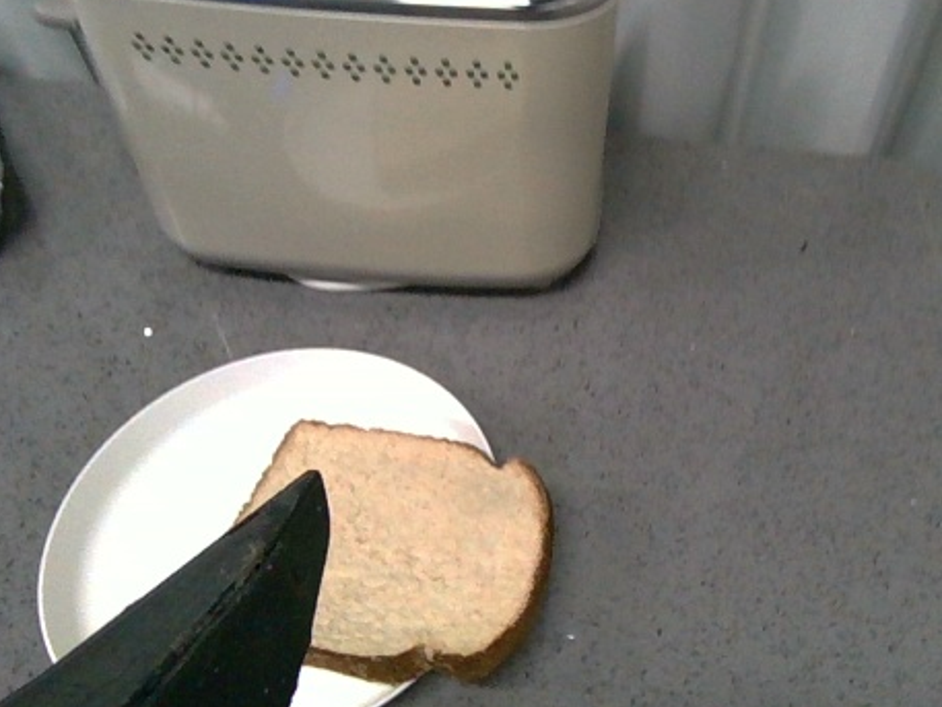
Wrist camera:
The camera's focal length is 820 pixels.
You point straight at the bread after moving 6.6 cm to the left and 17.5 cm down.
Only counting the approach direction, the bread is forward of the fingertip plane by 16.7 cm.
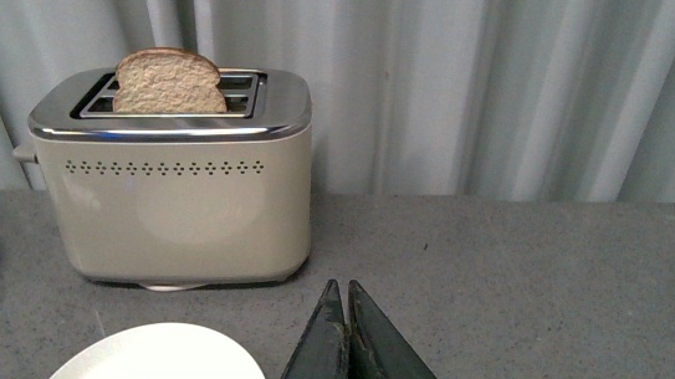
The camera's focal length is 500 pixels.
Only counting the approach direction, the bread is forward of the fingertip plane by 35.0 cm.
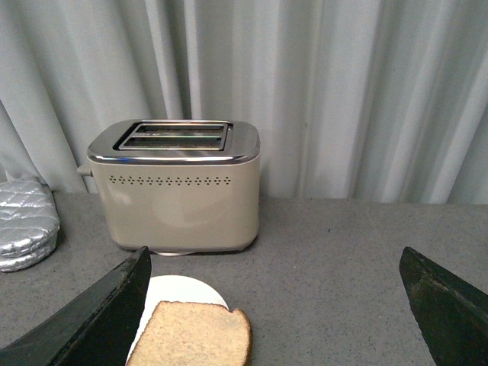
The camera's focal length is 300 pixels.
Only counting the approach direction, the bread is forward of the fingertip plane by 14.8 cm.
